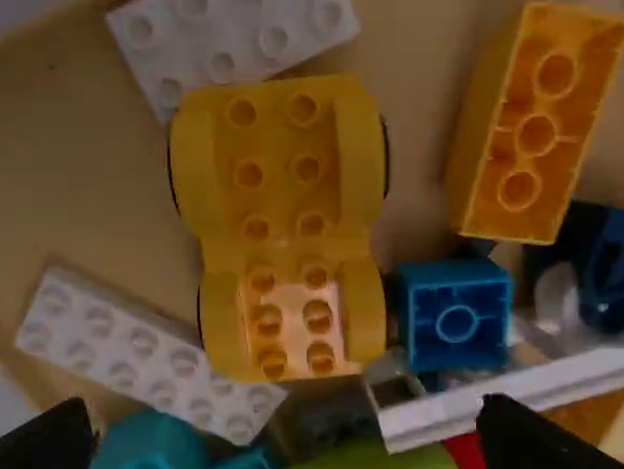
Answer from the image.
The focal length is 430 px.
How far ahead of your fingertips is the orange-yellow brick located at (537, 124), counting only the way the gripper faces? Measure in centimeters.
6.2 cm
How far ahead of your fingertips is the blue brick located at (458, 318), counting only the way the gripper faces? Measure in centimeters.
4.8 cm
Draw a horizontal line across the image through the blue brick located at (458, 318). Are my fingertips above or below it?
below
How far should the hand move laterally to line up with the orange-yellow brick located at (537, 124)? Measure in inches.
3.0 in to the right
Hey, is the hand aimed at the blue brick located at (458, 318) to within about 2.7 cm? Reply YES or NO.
NO
